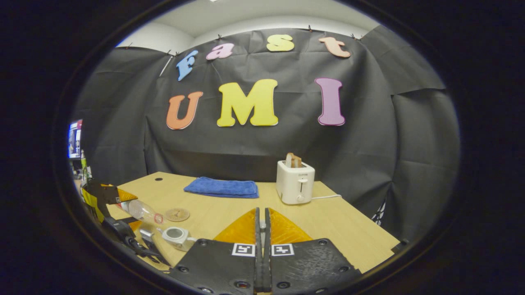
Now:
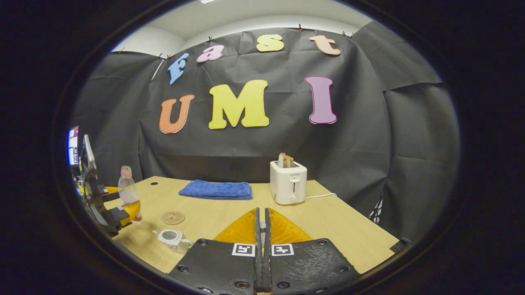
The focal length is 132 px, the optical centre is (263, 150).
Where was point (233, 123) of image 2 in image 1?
[242, 122]
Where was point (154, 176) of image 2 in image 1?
[159, 172]
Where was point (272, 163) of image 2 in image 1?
[280, 162]
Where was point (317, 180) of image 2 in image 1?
[323, 181]
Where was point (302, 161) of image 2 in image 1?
[309, 162]
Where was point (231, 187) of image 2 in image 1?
[238, 186]
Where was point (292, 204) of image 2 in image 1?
[298, 204]
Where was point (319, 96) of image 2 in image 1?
[328, 98]
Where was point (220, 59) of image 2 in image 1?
[229, 57]
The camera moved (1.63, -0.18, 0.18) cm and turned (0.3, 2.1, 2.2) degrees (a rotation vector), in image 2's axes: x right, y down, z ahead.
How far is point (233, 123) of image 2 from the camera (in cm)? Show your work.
Same point in image 1: (242, 122)
Lens distortion: small
With the camera's turn undone = (242, 122) rotated by (-0.3, -2.1, -2.2) degrees = (236, 123)
Disparity in x = 236 − 233 = 3 px, too small to triangulate
Estimated depth ≈ 71.1 cm
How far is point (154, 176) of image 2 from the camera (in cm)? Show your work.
Same point in image 1: (159, 172)
Lens distortion: too large to triangulate
Estimated depth ≈ 76.5 cm
